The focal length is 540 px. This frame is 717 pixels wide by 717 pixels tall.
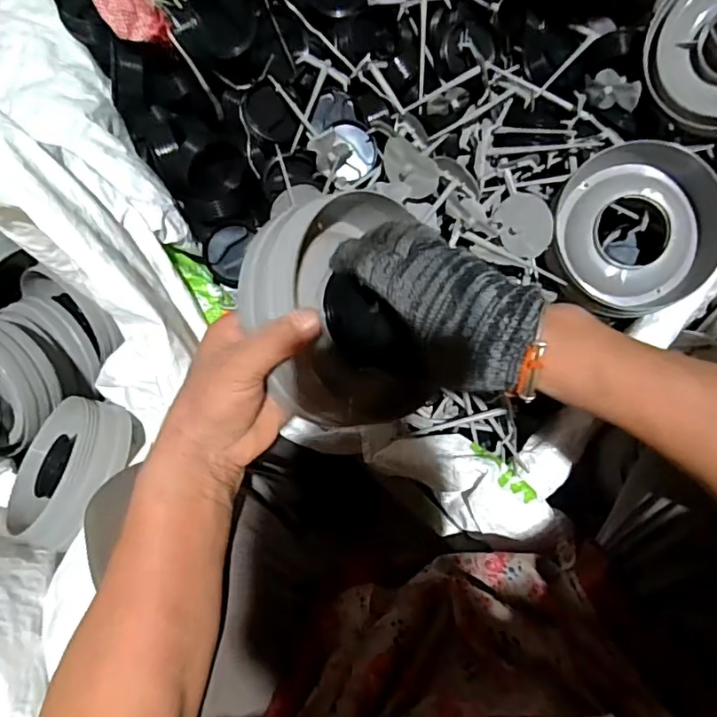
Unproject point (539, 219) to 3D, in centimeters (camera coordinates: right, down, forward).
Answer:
(17.7, -13.3, 52.2)

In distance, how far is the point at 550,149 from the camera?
56.6cm

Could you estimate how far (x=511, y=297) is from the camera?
31.3cm

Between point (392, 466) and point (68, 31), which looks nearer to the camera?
point (392, 466)

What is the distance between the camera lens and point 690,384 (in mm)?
274

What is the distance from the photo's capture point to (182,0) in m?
0.53

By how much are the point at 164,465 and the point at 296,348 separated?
0.328ft

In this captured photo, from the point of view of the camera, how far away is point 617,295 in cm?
55.8

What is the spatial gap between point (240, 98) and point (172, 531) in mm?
494

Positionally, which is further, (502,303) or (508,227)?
(508,227)

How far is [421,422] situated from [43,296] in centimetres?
56.6

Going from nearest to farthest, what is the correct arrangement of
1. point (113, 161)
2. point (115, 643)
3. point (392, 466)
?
1. point (115, 643)
2. point (392, 466)
3. point (113, 161)

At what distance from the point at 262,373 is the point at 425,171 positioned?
33.3 centimetres

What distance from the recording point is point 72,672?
294mm

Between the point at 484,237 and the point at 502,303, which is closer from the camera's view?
the point at 502,303

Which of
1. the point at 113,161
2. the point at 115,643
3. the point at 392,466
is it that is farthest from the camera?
the point at 113,161

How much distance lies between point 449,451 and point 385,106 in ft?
1.26

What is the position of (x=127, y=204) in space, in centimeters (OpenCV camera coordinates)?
(-22.6, -15.1, 56.0)

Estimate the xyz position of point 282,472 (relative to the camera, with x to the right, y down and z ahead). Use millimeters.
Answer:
(-72, 113, 532)

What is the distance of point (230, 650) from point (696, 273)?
20.94 inches

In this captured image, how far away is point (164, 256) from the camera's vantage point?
563 millimetres

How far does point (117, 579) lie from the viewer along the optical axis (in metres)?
0.31

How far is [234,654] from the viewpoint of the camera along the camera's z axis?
0.36 meters
